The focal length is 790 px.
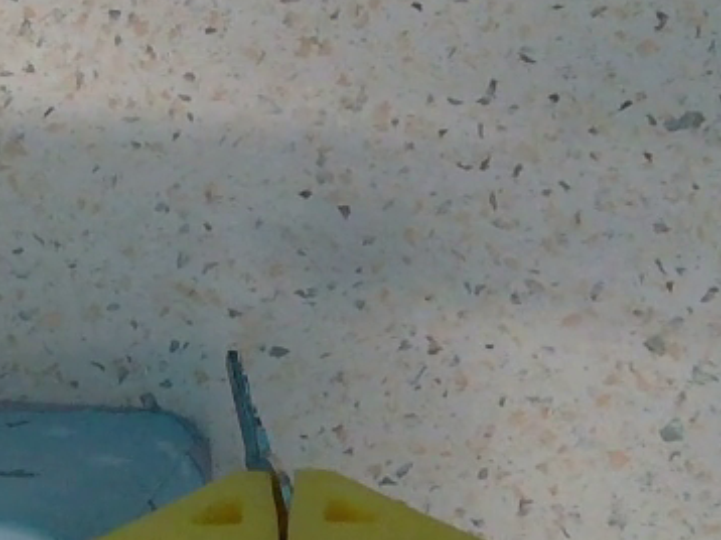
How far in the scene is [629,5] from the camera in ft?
0.525

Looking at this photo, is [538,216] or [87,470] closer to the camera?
[87,470]

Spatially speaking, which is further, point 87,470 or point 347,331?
point 347,331

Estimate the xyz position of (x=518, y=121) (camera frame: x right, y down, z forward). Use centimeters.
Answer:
(3.1, -3.0, 16.0)

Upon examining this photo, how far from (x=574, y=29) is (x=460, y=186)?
39mm

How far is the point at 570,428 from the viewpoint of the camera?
0.162m

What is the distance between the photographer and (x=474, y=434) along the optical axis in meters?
0.161

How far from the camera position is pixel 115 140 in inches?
6.19

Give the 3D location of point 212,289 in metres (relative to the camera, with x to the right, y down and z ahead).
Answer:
(-0.030, 0.004, 0.159)

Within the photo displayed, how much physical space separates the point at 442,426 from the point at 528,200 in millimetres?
48

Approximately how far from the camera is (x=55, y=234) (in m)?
0.157

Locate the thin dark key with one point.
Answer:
(252, 436)

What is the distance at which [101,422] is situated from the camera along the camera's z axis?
0.141 metres

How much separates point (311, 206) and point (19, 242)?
61 mm

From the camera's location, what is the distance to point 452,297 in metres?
0.160

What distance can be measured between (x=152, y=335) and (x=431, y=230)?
0.198ft

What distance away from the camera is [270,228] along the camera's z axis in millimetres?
159
